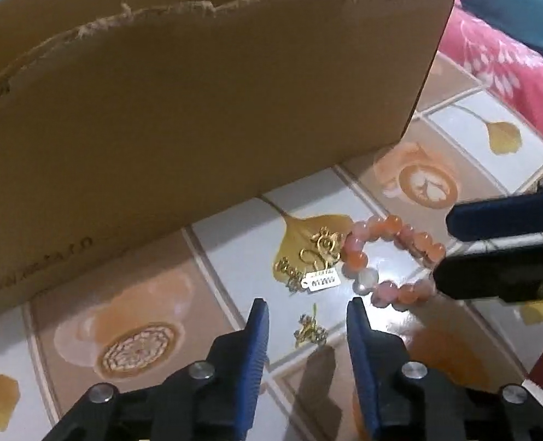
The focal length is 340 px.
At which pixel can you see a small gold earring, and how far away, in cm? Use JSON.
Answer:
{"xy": [310, 333], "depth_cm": 13.6}

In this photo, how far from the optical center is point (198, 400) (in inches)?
2.69

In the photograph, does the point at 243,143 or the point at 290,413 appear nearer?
the point at 290,413

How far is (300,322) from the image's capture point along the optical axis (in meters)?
0.139

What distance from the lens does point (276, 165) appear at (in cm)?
16.6

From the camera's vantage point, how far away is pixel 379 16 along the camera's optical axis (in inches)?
4.76

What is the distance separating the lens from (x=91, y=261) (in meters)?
0.145

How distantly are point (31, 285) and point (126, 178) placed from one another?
76 millimetres

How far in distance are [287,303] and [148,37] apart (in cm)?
11.7

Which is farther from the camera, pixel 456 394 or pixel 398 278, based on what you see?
pixel 398 278

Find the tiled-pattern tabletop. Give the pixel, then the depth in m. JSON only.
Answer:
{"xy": [132, 294], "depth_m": 0.143}

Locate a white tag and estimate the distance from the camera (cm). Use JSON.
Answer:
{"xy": [322, 280], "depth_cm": 15.2}

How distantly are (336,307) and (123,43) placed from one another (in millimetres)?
132

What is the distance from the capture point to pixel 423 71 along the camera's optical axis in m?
0.166

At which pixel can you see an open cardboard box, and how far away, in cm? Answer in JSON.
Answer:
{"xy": [197, 97], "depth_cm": 11.3}

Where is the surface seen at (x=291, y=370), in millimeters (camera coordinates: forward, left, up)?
(126, -7, -61)

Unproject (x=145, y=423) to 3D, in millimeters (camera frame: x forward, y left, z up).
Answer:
(62, 30, -45)

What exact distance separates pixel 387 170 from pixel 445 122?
0.086m

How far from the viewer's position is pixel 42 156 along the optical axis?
94 mm

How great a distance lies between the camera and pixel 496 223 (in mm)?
106

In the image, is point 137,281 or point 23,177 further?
point 137,281
